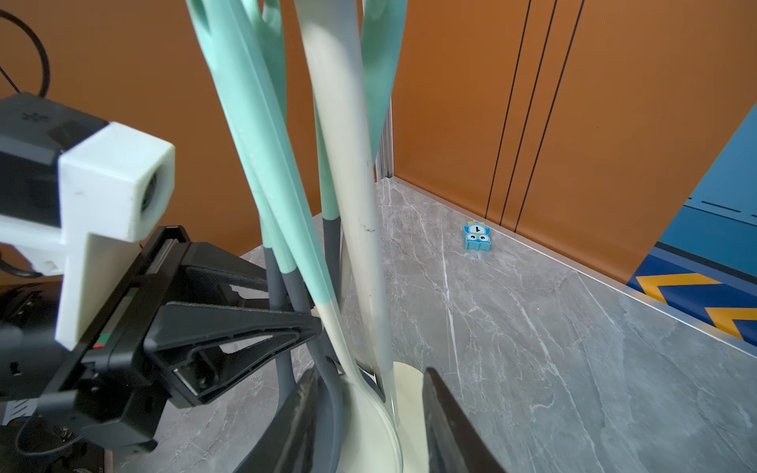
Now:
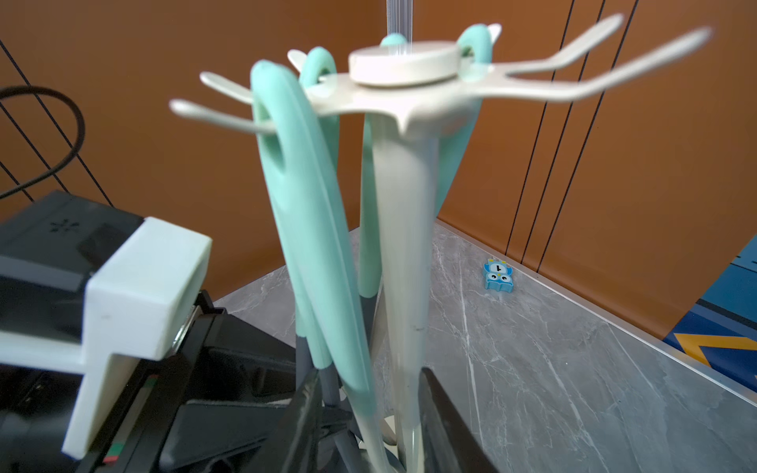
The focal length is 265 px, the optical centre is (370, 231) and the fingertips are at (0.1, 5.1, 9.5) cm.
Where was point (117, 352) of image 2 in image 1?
[93, 232]
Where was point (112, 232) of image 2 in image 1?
[80, 127]
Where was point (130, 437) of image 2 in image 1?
[115, 330]
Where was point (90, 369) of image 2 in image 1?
[71, 250]
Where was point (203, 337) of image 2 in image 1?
[180, 257]
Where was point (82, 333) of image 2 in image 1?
[60, 210]
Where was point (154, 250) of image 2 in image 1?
[119, 145]
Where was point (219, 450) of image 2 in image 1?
[198, 340]
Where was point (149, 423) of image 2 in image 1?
[132, 321]
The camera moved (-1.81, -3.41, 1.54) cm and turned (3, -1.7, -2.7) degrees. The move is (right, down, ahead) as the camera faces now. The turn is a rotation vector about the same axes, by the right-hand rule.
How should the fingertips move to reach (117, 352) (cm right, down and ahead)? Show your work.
Same point in image 1: (93, 232)
Lens distortion: small
Corrected for the turn = (93, 232) rotated by (-3, 1.7, 2.7) degrees = (109, 233)
Disparity in y = 233 - 352 = -119 px
Pixels from centre = 233 - 231 = 2 px
Depth = (focal length · move down - pixels from centre · move ahead) / disparity = (265 · (-3.41) - 2 · 1.54) / (-119) = (-903.65 - 3.08) / (-119) = -906.73 / (-119) = 7.6 cm
Right of the camera ≈ -7.3 cm
Down from the camera ≈ 3.3 cm
Offset = (right, down, depth) - fingertips = (-7.3, 3.3, 7.6) - (0.1, 5.1, 9.5) = (-7.4, -1.8, -1.9) cm
Between the fingers? no
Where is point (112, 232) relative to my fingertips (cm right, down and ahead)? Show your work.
Same point in image 1: (80, 127)
Lens distortion: small
Corrected for the turn = (80, 127) rotated by (-3, 1.7, 2.7) degrees = (107, 133)
Disparity in y = 133 - 232 = -99 px
Pixels from centre = 133 - 231 = -98 px
Depth = (focal length · move down - pixels from centre · move ahead) / disparity = (265 · (-3.41) - (-98) · 1.54) / (-99) = (-903.65 - (-150.92)) / (-99) = -752.73 / (-99) = 7.6 cm
Right of the camera = (x - centre x) · depth / focal length = (112 - 370) · 7.6 / 265 = -7.4 cm
Down from the camera = (y - centre y) · depth / focal length = (232 - 231) · 7.6 / 265 = 0.0 cm
Offset = (right, down, depth) - fingertips = (-7.4, 0.0, 7.6) - (0.1, 5.1, 9.5) = (-7.5, -5.1, -1.9) cm
Between the fingers? no
